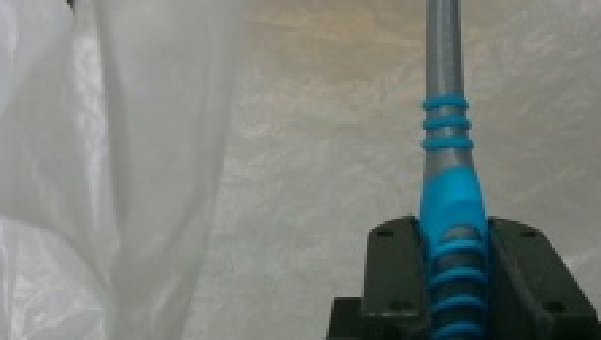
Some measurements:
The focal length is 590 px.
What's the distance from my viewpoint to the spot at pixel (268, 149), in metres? 0.197 m
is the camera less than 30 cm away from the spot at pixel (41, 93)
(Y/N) Y
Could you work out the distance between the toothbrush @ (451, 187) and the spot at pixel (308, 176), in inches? 3.7 in
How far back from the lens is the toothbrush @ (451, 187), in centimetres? 10.0 cm
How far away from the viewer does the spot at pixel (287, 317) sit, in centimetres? 17.5 cm
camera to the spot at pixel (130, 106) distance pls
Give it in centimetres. 20.8 cm
